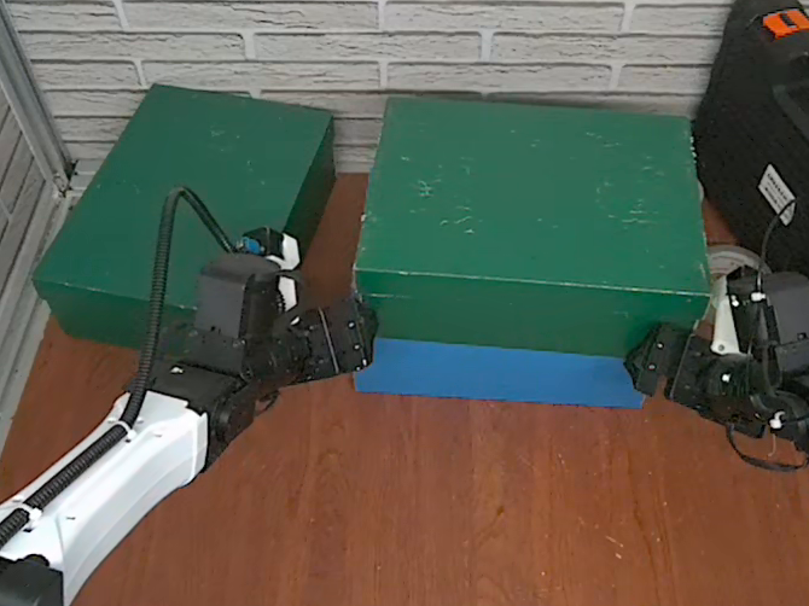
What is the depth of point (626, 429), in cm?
98.3
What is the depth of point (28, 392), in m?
1.015
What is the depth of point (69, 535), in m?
0.479
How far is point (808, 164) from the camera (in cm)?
96.0
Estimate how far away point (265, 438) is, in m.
0.977
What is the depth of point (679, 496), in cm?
93.7
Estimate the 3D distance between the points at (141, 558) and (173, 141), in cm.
50.1
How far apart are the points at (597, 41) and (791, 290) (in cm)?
53.9
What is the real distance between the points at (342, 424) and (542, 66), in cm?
53.0
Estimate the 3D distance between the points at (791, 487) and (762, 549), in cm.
8.1
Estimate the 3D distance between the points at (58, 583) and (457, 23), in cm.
82.7
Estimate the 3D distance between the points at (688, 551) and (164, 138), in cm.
78.4
